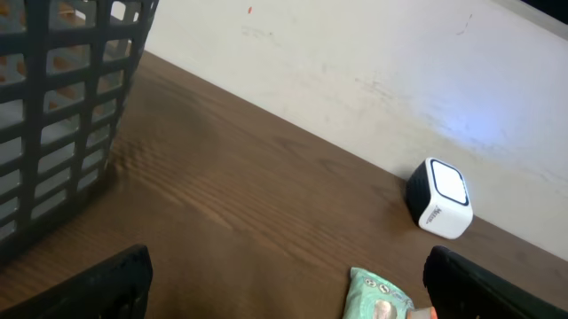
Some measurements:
How far does the hand need to go straight ahead to be even with the green pouch (inches)?
Answer: 4.8 in
Need to align with the green pouch: what's my horizontal and vertical correction (inches)?
Answer: right by 3.6 in / down by 7.1 in
